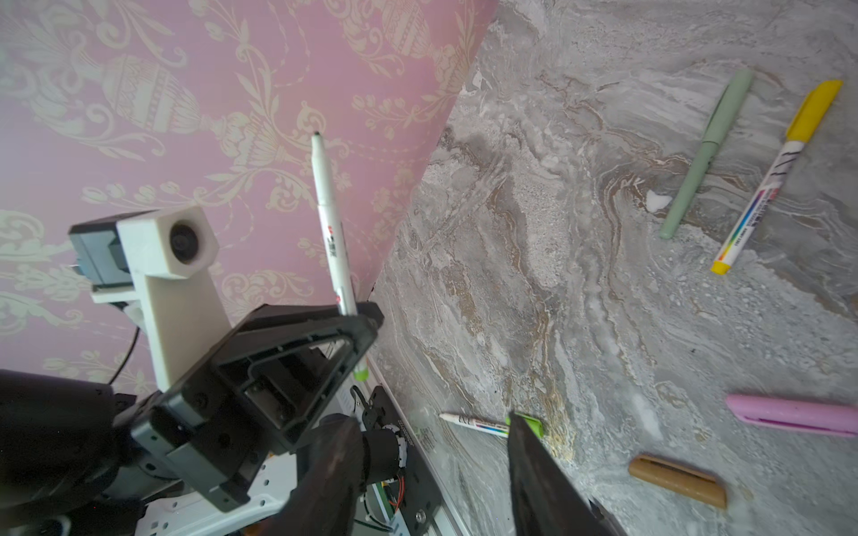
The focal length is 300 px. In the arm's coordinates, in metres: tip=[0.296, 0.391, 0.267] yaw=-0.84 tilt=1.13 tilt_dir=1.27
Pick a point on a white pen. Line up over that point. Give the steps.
White pen: at (329, 215)
Spot straight below the gripper: (651, 414)
Offset right in the image ≈ -0.046 m
Offset up in the image ≈ 0.087 m
Image right, in the arm's axes = (cos(yaw), sin(yaw)) = (cos(-0.84), sin(-0.84)) = (0.667, -0.745)
Image up, in the arm's axes = (-sin(yaw), cos(yaw)) = (0.745, 0.667)
Move = offset right × image right + offset up × image up = -0.046 × (0.667, -0.745) + 0.087 × (0.745, 0.667) = (0.034, 0.092) m
Target = tip + move = (0.296, 0.391) + (0.034, 0.092) = (0.330, 0.483) m
Distance to move = √(0.034² + 0.092²) = 0.098 m
Lined up before the move (within 0.02 m)? 0.098 ≥ 0.02, so no
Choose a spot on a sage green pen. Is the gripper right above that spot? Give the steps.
Sage green pen: at (731, 101)
Spot straight below the gripper: (651, 414)
Offset right in the image ≈ 0.121 m
Offset up in the image ≈ 0.220 m
Image right, in the arm's axes = (cos(yaw), sin(yaw)) = (cos(-0.84), sin(-0.84)) = (0.667, -0.745)
Image up, in the arm's axes = (-sin(yaw), cos(yaw)) = (0.745, 0.667)
Move = offset right × image right + offset up × image up = 0.121 × (0.667, -0.745) + 0.220 × (0.745, 0.667) = (0.245, 0.057) m
Target = tip + move = (0.296, 0.391) + (0.245, 0.057) = (0.541, 0.448) m
Distance to move = √(0.245² + 0.057²) = 0.252 m
Lined up (within 0.02 m)? 0.252 ≥ 0.02, so no
